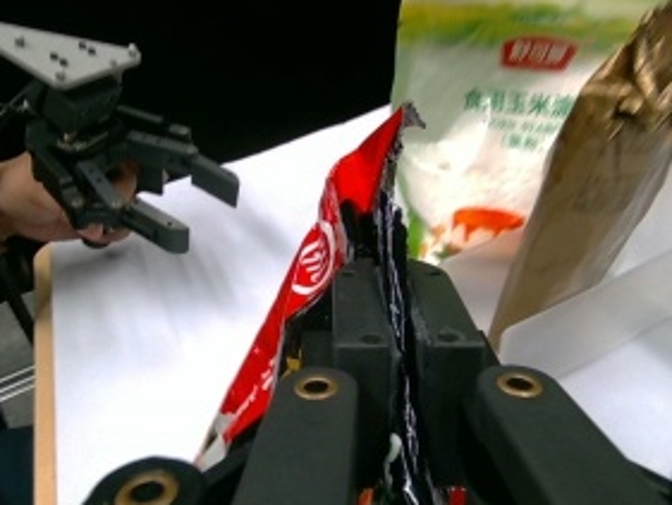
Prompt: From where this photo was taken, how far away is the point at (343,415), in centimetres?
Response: It's 6.3 cm away.

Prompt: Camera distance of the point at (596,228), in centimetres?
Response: Looks like 19.5 cm.

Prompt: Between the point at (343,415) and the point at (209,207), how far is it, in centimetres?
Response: About 44.0 cm apart.

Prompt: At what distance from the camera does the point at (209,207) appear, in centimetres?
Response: The point at (209,207) sits about 48.3 cm away.

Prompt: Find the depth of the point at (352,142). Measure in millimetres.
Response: Approximately 537 mm.

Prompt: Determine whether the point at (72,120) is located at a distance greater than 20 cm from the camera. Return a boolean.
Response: True

